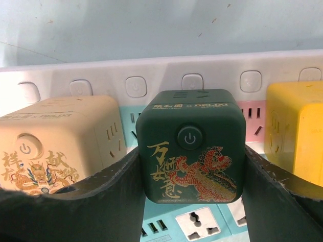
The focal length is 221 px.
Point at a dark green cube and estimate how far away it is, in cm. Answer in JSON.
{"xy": [190, 145], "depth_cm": 11.2}
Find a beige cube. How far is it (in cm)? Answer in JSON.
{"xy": [47, 147], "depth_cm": 11.3}
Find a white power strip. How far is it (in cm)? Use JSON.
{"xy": [190, 77], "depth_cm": 15.8}
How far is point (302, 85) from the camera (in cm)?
14.0
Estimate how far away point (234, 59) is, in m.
0.153
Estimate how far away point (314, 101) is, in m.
0.106
